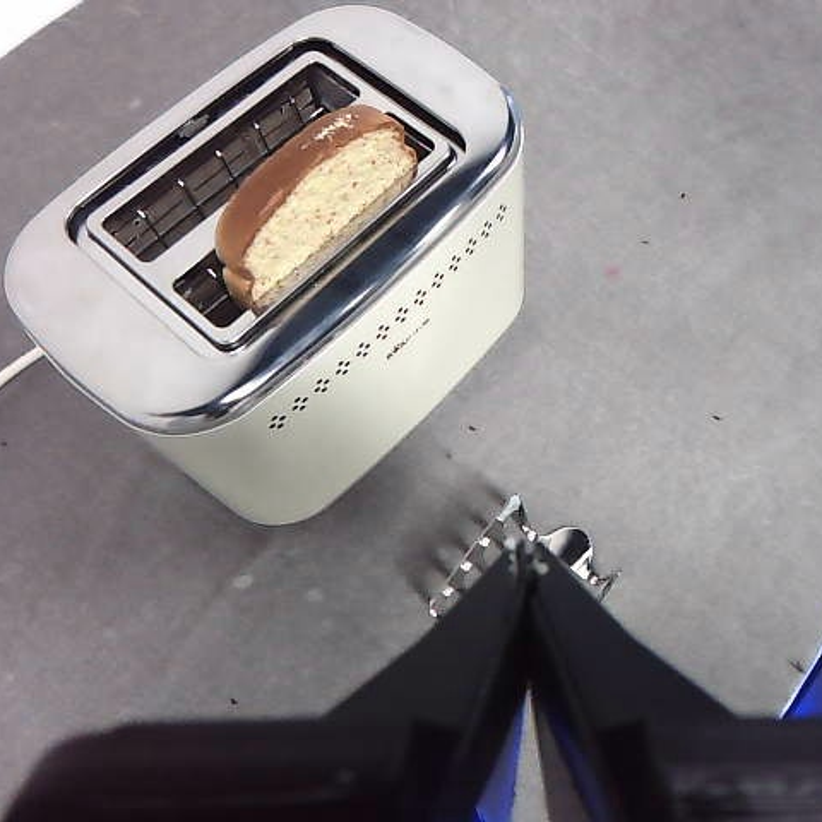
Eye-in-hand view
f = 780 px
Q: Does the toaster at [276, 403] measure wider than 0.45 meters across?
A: no
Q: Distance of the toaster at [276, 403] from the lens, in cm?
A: Close to 35.7 centimeters.
